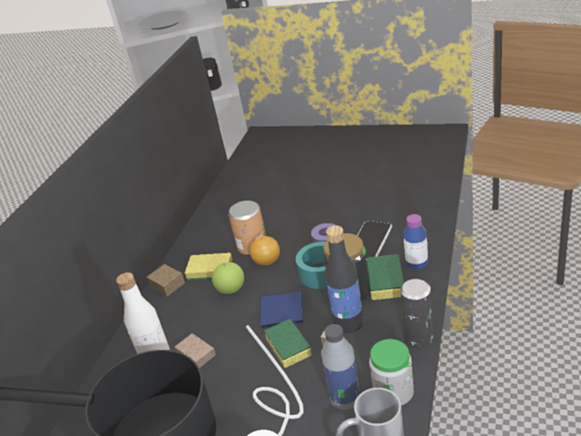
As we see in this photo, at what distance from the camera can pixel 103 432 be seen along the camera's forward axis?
1159mm

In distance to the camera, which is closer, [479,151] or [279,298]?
[279,298]

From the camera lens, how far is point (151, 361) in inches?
47.43

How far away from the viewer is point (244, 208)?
153.5 centimetres

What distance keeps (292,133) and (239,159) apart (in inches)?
7.81

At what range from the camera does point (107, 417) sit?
117.9 centimetres

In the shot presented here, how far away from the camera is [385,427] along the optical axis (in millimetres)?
1003

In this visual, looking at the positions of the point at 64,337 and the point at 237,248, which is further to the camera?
the point at 237,248

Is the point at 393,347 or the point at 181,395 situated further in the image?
the point at 181,395

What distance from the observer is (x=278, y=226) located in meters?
1.646

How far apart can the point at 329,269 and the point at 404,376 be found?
0.244 m

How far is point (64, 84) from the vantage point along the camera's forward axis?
201.14 inches

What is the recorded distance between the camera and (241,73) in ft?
6.611

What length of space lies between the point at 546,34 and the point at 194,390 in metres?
1.890

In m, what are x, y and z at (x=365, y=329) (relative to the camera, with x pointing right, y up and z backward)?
(0.148, -0.220, -1.312)

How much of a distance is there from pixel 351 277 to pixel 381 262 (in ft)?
0.661

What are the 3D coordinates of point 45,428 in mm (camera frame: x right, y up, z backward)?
(-513, -441, -1392)

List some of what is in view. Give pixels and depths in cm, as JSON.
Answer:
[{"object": "sponge", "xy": [385, 276], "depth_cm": 138.4}]
